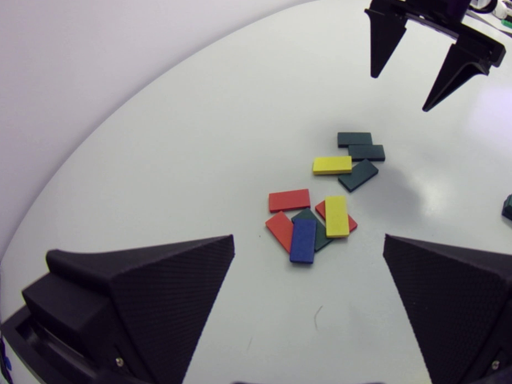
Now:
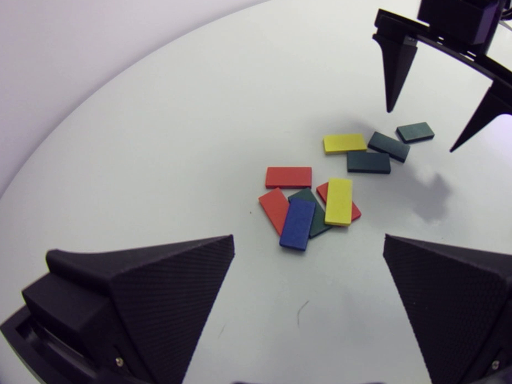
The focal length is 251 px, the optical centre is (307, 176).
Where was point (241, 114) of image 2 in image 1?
[237, 146]
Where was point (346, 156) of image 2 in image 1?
[337, 176]
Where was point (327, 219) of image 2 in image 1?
[328, 233]
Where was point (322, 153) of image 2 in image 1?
[316, 173]
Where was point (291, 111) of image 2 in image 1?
[282, 138]
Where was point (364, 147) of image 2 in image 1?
[350, 166]
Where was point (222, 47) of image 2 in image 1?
[208, 80]
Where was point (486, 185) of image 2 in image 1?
[469, 181]
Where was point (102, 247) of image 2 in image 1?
hidden
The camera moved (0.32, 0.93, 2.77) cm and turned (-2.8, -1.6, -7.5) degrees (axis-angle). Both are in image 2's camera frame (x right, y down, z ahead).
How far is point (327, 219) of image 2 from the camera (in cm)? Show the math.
Match in image 1: (328, 233)
Lens distortion: small
Without the rotation = (328, 233) rotated by (2.8, 1.6, 7.5) degrees = (328, 223)
Disparity in y = 223 − 219 = 4 px, too small to triangulate
Depth ≈ 19.8 cm
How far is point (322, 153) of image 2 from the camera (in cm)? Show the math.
Match in image 1: (316, 173)
Lens distortion: small
Without the rotation = (316, 173) rotated by (2.8, 1.6, 7.5) degrees = (324, 162)
Disparity in y = 162 − 153 = 9 px, too small to triangulate
Depth ≈ 25.0 cm
